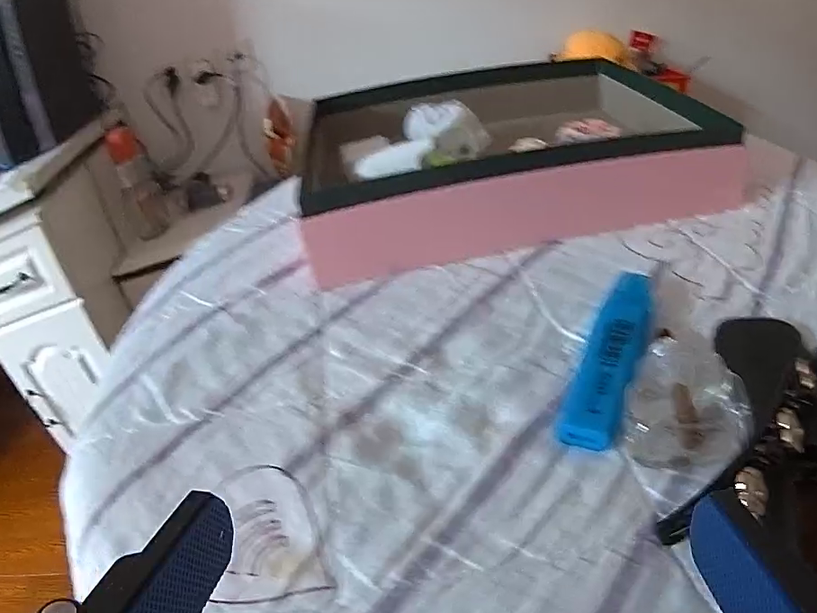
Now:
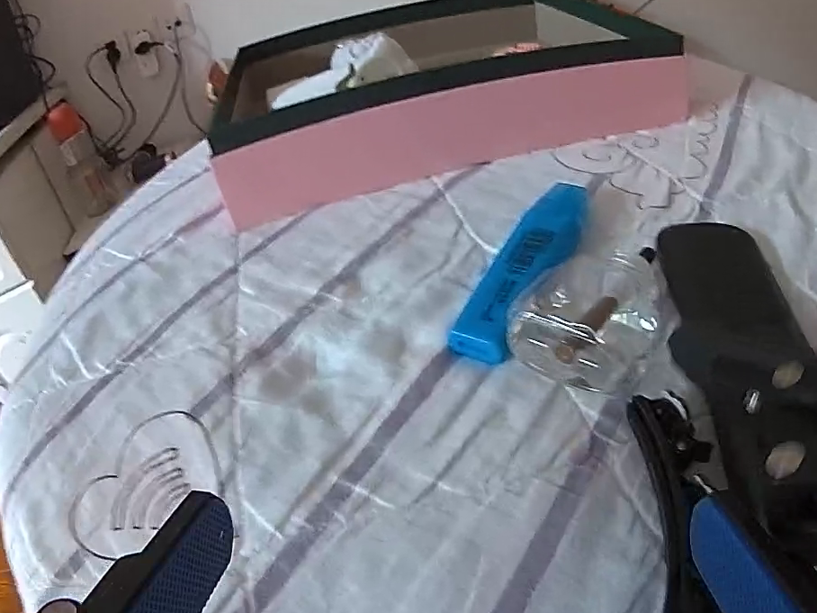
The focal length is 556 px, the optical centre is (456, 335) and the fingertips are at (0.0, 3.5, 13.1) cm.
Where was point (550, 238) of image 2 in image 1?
[631, 329]
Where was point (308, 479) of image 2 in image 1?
[402, 539]
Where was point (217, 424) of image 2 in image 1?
[312, 482]
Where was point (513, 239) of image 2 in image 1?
[598, 331]
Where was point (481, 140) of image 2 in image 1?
[554, 221]
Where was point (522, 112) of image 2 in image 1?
[593, 195]
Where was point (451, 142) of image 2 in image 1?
[526, 221]
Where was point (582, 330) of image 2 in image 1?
[665, 421]
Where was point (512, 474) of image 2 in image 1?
[587, 545]
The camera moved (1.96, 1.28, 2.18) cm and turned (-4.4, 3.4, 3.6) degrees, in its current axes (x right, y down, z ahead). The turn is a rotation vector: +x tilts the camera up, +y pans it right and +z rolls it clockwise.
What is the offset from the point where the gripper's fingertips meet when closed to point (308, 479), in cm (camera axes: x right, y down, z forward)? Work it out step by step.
Same point in image 1: (402, 539)
Lens distortion: small
Without the rotation = (402, 539) rotated by (4.4, -3.4, -3.6) degrees = (382, 497)
Disparity in x = 382 - 308 = 74 px
Pixels from centre = 382 - 456 = -74 px
Depth = (focal length · move right - pixels from centre · move ahead) / disparity = (556 · 1.96 - (-74) · 2.18) / 74 = (1089.76 - (-161.32)) / 74 = 1251.08 / 74 = 16.9 cm
Right of the camera ≈ -4.8 cm
Down from the camera ≈ 4.6 cm
Offset = (right, down, depth) - fingertips = (-4.8, 4.6, 16.9) - (0.0, 3.5, 13.1) = (-4.8, 1.1, 3.8) cm
Is that point where the fingertips would close? no
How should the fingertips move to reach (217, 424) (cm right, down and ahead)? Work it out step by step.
Same point in image 1: (312, 482)
Lens distortion: too large to triangulate
Estimated depth ≈ 17.9 cm
Right of the camera ≈ -8.3 cm
Down from the camera ≈ 3.1 cm
Offset = (right, down, depth) - fingertips = (-8.3, 3.1, 17.9) - (0.0, 3.5, 13.1) = (-8.3, -0.4, 4.8) cm
Is that point where the fingertips would close? no
